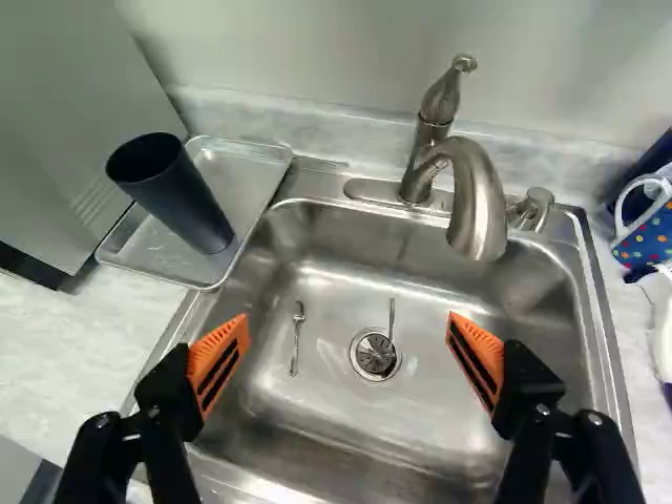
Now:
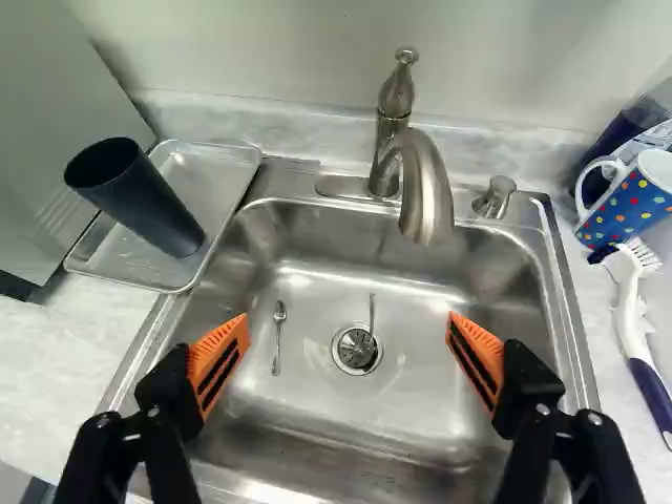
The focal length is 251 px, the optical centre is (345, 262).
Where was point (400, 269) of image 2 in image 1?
[423, 276]
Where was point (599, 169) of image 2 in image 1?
[641, 187]
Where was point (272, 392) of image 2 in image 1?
[289, 392]
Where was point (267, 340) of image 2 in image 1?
[285, 341]
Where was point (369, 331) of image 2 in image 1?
[388, 336]
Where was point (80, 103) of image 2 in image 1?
[119, 95]
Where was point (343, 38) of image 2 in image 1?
[386, 41]
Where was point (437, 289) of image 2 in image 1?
[459, 298]
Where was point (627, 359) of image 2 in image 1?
[662, 384]
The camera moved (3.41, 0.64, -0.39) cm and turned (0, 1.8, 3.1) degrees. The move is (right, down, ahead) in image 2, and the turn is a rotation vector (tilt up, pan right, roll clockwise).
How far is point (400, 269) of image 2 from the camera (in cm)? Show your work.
In image 1: (423, 276)
Lens distortion: small
With the camera's turn undone = (423, 276) rotated by (0, -1.8, -3.1) degrees = (415, 272)
Disparity in x = 415 − 400 = 15 px
Pixels from centre = 415 − 345 = 70 px
Depth = (focal length × move right − pixels from centre × move ahead) / disparity = (251 × 3.41 − 70 × (-0.39)) / 15 = (855.91 − (-27.3)) / 15 = 883.21 / 15 = 58.9 cm
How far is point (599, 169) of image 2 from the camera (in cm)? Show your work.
In image 1: (641, 187)
Lens distortion: too large to triangulate
Depth by eye ≈ 37.8 cm
